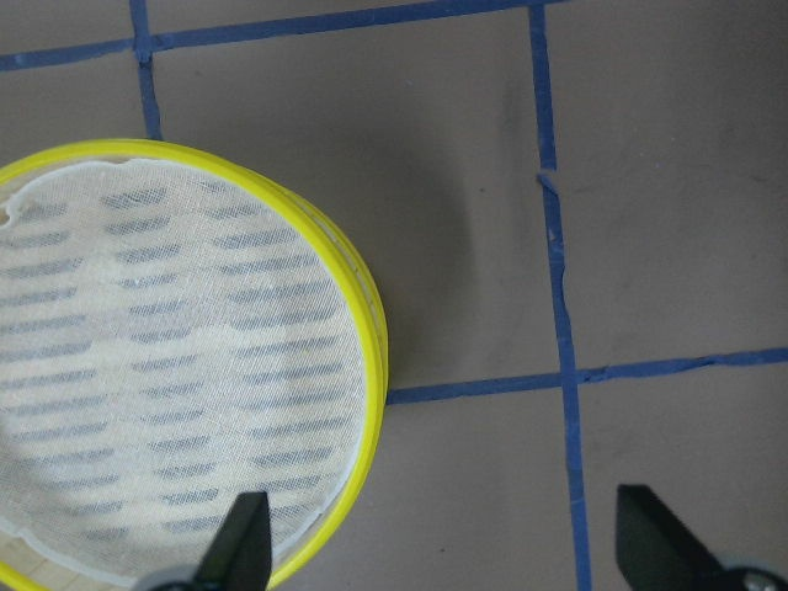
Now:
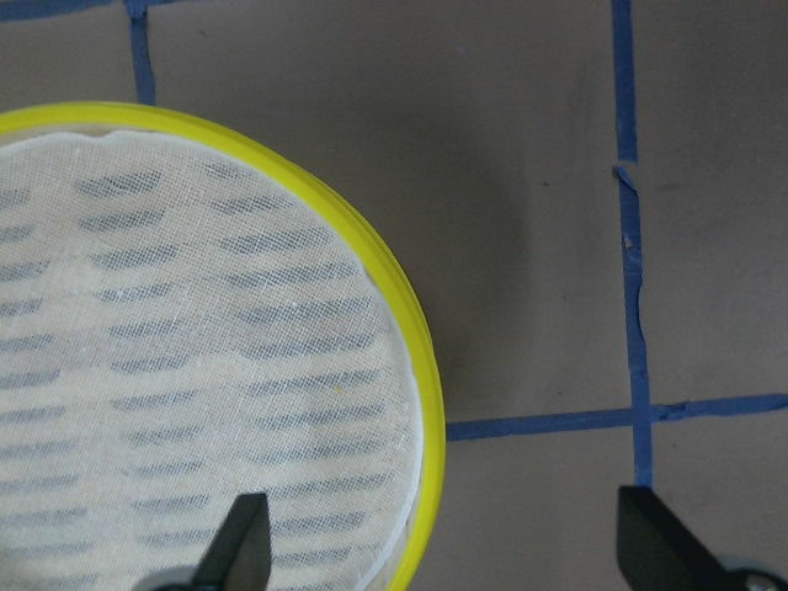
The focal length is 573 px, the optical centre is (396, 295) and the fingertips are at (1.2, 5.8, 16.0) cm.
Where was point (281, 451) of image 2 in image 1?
[264, 400]
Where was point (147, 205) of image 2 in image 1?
[156, 213]
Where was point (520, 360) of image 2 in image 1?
[466, 334]
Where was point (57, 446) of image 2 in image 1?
[90, 400]
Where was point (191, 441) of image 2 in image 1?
[194, 394]
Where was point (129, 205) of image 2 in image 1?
[143, 214]
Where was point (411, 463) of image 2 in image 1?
[363, 406]
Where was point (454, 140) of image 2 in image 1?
[406, 156]
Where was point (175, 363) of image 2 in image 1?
[180, 334]
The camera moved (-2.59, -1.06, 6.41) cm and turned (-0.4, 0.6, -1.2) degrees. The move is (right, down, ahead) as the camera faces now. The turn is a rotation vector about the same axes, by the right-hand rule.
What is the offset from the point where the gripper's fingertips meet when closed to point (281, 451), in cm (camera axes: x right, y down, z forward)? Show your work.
In image 1: (264, 400)
Lens distortion: small
Without the rotation = (264, 400) rotated by (0.4, -0.6, 1.2) degrees = (256, 393)
Shift in y = 393 - 451 = -58 px
Pixels from centre = 393 - 295 = 98 px
Depth = (focal length * move down - pixels from centre * move ahead) / shift = (573 * (-1.06) - 98 * 6.41) / (-58) = (-607.38 - 628.18) / (-58) = -1235.56 / (-58) = 21.3 cm
Right of the camera = (x - centre x) * depth / focal length = (281 - 396) * 21.3 / 573 = -4.3 cm
Down from the camera = (y - centre y) * depth / focal length = (451 - 295) * 21.3 / 573 = 5.8 cm
From the fingertips = (right, down, depth) - fingertips = (-4.3, 5.8, 21.3) - (1.2, 5.8, 16.0) = (-5.5, 0.0, 5.3) cm
Between the fingers? no
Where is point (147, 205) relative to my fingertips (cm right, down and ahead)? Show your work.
In image 1: (156, 213)
Lens distortion: small
Without the rotation = (156, 213) rotated by (0.4, -0.6, 1.2) degrees = (150, 203)
Shift in x = 150 - 147 = 3 px, too small to triangulate
Depth ~ 21.1 cm
Right of the camera = (x - centre x) * depth / focal length = (147 - 396) * 21.1 / 573 = -9.2 cm
Down from the camera = (y - centre y) * depth / focal length = (205 - 295) * 21.1 / 573 = -3.3 cm
From the fingertips = (right, down, depth) - fingertips = (-9.2, -3.3, 21.1) - (1.2, 5.8, 16.0) = (-10.4, -9.1, 5.1) cm
Between the fingers? no
